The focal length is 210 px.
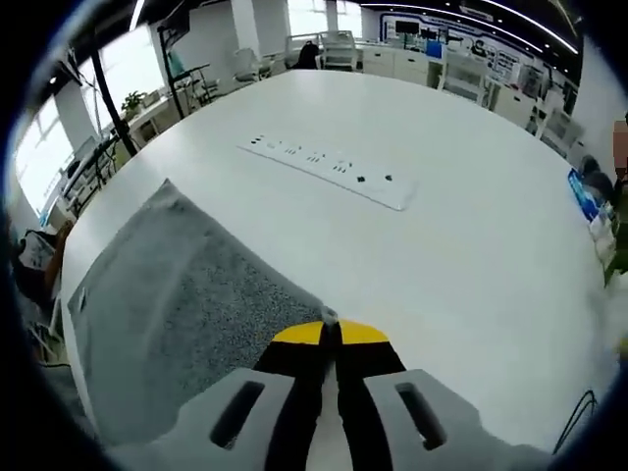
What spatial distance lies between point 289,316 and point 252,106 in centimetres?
52.8

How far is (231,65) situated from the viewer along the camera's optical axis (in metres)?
2.306

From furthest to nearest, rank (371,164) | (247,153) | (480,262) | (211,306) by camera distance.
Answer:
(247,153)
(371,164)
(480,262)
(211,306)

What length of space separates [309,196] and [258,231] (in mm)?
67

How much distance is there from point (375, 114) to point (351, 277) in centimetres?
33.6

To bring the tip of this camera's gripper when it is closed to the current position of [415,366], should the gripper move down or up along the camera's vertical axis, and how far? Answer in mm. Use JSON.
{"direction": "down", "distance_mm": 46}

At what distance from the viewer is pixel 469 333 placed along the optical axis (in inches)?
4.94

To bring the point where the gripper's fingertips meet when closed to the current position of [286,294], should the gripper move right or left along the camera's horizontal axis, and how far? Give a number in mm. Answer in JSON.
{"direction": "left", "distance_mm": 39}

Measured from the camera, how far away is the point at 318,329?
0.096 metres

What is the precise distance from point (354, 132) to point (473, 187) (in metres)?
0.201

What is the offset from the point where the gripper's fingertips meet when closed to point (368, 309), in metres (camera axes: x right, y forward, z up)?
(0.022, 0.022, -0.006)

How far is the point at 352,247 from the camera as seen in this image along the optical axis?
18.4 centimetres

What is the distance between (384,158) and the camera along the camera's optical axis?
26.3cm

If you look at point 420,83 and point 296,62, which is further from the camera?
point 296,62

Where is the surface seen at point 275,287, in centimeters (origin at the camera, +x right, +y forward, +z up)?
(-3.6, 14.3, -4.2)

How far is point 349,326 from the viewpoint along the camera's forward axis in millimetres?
99

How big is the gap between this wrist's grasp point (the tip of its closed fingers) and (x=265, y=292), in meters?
0.057

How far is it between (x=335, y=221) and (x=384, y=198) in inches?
2.40

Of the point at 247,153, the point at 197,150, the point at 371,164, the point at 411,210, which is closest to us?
the point at 411,210

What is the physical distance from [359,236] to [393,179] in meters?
0.096

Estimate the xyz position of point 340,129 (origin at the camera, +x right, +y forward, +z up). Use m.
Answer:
(0.024, 0.322, 0.169)

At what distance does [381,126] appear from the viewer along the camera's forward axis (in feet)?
1.067

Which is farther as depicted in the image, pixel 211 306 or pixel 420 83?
pixel 420 83

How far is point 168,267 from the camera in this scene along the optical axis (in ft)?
0.539

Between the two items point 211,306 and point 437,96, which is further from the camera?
point 437,96

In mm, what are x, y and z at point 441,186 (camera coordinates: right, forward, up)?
(142, 225, 52)

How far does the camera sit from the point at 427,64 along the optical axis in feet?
4.729
